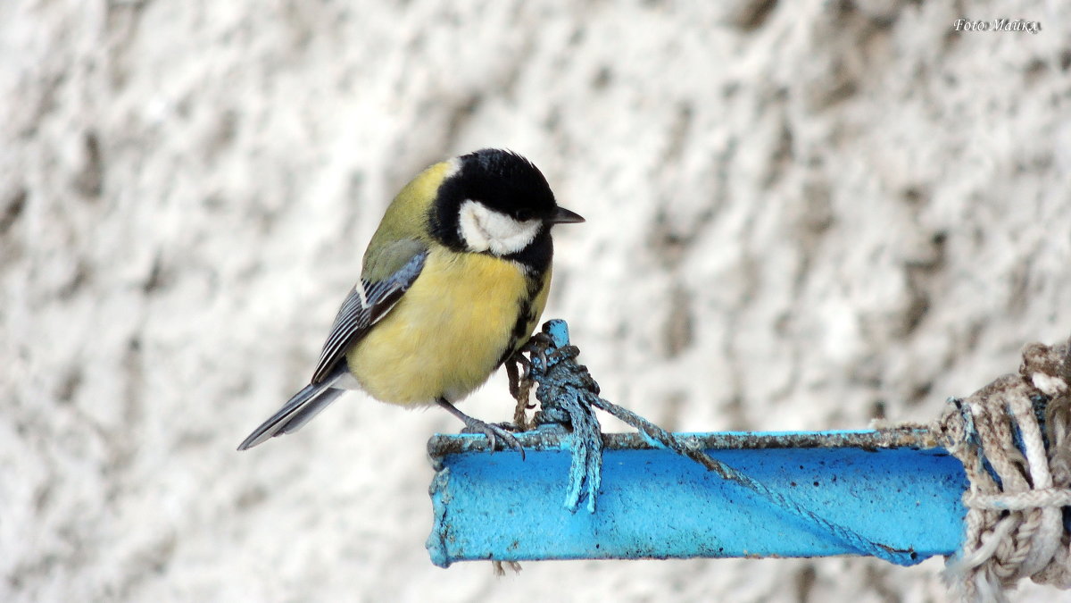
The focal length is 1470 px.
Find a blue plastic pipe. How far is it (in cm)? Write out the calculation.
Position in the image: (697, 498)
Edge pixels: (435, 502), (963, 489)
Size in the image = √((963 - 435)² + (502 - 489)²) = 528 px
True size ≈ 13.8 cm
Distance = focal length · true size / size in the image = 1470 · 13.8 / 528 = 38.4 cm
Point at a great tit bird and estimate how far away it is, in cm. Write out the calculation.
Position in the image: (440, 291)
Edge pixels: (244, 448), (536, 169)
Size in the image = √((536 - 244)² + (448 - 169)²) = 404 px
True size ≈ 13.7 cm
Distance = focal length · true size / size in the image = 1470 · 13.7 / 404 = 49.8 cm
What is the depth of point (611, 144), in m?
0.61
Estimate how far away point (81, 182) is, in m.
0.62
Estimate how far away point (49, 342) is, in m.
0.61
